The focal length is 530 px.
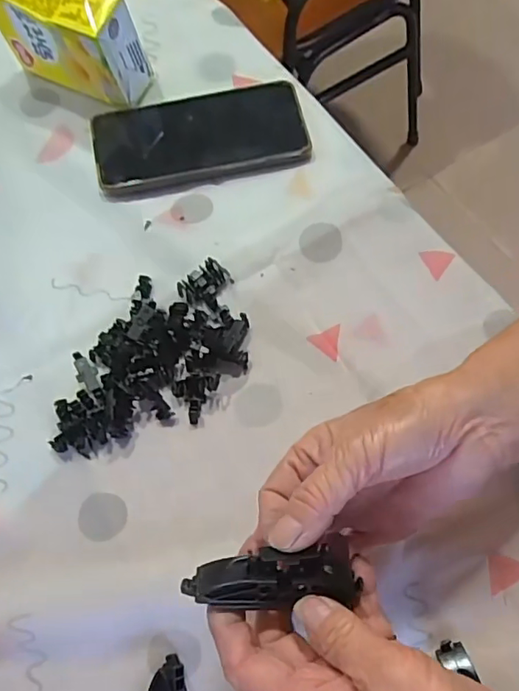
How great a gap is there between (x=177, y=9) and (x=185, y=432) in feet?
1.266

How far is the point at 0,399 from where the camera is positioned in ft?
1.238

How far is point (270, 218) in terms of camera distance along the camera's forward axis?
1.388ft

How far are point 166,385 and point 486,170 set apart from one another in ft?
3.534

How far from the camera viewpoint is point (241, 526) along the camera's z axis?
1.042 ft

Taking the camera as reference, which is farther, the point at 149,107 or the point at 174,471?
the point at 149,107

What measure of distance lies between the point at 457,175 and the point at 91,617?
1.160 metres

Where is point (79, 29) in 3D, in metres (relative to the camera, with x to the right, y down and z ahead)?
(-0.121, -0.209, 0.454)

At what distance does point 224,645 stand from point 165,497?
0.139m

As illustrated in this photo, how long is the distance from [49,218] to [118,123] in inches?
3.79

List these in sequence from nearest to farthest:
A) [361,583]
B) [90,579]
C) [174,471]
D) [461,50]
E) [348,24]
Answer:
[361,583], [90,579], [174,471], [348,24], [461,50]

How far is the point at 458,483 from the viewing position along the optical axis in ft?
0.777

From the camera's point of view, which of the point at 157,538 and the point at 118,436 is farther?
the point at 118,436

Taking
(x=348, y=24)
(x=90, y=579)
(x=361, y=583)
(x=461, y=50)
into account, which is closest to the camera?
(x=361, y=583)

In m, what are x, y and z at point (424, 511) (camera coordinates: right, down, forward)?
(0.085, 0.087, 0.246)

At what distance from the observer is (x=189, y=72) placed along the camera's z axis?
50.4 cm

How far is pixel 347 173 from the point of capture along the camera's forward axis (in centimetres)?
44.2

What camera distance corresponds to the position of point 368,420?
24.1 cm

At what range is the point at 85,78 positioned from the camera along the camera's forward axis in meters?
0.501

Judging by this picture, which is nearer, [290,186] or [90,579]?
[90,579]

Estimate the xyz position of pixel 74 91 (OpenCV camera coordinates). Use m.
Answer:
(-0.146, -0.194, 0.520)

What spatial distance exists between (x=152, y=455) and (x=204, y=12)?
39.8cm

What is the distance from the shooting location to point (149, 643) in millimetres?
282
